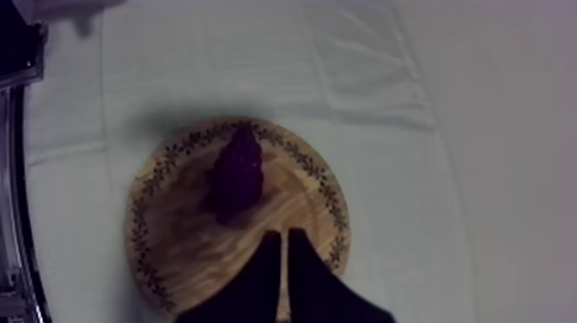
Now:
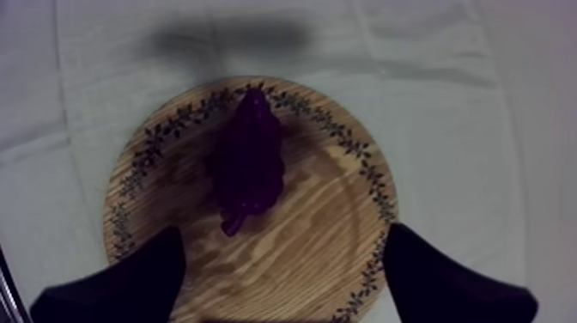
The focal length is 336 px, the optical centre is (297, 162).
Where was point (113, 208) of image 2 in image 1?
[135, 201]
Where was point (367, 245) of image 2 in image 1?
[325, 246]
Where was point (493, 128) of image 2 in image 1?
[431, 163]
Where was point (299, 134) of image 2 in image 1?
[274, 159]
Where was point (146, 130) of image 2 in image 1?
[166, 147]
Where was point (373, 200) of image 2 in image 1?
[329, 212]
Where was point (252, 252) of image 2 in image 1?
[236, 244]
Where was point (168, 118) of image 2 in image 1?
[182, 140]
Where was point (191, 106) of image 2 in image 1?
[199, 133]
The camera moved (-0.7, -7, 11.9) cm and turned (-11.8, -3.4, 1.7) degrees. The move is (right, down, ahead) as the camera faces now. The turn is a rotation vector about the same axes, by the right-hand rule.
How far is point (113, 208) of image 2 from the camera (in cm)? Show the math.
In image 1: (135, 201)
Lens distortion: too large to triangulate
Estimated depth ≈ 28.1 cm
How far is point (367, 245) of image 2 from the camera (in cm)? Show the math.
In image 1: (325, 246)
Lens distortion: small
With the camera's turn undone = (325, 246) rotated by (11.8, 3.4, -1.7) degrees = (346, 174)
Parallax in y = 174 - 245 = -71 px
Pixels from centre = 174 - 162 = 12 px
Depth = (focal length · move down - pixels from centre · move ahead) / parallax = (336 · (-7) - 12 · 11.9) / (-71) = (-2352 - 142.8) / (-71) = -2494.8 / (-71) = 35.1 cm
